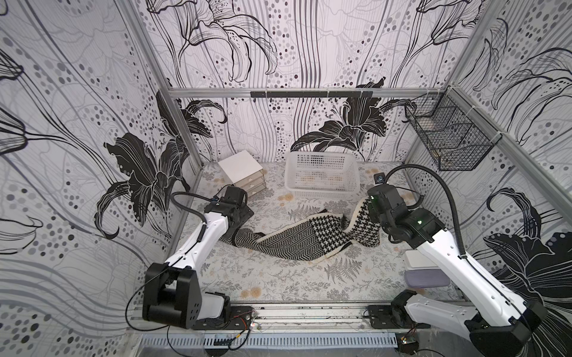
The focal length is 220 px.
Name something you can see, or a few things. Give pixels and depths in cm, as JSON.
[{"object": "white slotted cable duct", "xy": [385, 339], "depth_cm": 71.2}, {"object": "white plastic perforated basket", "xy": [309, 175], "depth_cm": 117.2}]
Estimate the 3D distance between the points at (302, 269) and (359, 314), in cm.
25.0
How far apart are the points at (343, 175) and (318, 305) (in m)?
0.65
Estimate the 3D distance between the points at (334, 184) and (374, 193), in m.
0.59
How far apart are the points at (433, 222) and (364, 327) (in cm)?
47.6
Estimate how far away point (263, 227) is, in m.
0.98
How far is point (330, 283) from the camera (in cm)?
82.8
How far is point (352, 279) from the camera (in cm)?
83.6
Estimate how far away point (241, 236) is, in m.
0.90
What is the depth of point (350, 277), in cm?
84.2
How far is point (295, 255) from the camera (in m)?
0.87
